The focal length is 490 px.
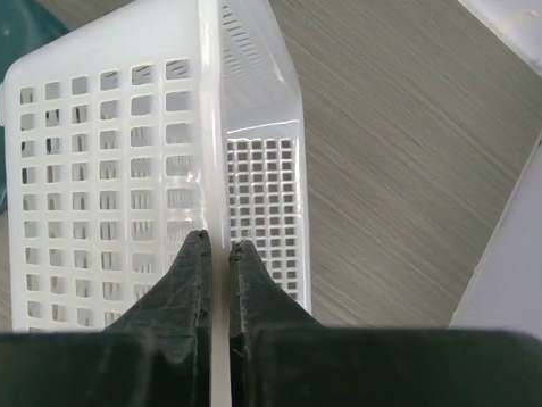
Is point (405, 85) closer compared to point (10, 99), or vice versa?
point (10, 99)

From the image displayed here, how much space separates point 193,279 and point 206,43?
7.6cm

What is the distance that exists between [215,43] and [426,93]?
49.6 cm

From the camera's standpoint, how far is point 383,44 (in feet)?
1.896

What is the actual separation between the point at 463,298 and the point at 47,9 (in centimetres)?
53.2

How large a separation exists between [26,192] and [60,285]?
38 mm

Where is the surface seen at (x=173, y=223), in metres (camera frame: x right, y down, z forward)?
(-0.032, 0.007, 0.161)

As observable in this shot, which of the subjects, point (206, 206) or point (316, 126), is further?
point (316, 126)

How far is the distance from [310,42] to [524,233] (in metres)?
0.334

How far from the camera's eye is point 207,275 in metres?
0.111

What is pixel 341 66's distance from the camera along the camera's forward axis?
0.553 m

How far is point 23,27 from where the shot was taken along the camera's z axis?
1.158 ft

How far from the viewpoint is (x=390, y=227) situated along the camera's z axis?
1.804 feet

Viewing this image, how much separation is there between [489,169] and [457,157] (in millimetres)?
48

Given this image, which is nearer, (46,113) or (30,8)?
(46,113)

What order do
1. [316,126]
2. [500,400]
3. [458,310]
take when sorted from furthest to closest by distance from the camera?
[458,310] > [316,126] > [500,400]

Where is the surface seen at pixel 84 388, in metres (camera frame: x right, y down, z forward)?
(-0.012, 0.012, 0.031)

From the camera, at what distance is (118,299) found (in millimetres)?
171

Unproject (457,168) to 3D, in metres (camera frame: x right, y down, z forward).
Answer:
(0.218, -0.041, 0.594)

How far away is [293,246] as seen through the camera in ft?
0.959

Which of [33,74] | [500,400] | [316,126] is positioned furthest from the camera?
[316,126]

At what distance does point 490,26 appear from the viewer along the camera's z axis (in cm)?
64.5

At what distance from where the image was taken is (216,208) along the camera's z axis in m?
0.146
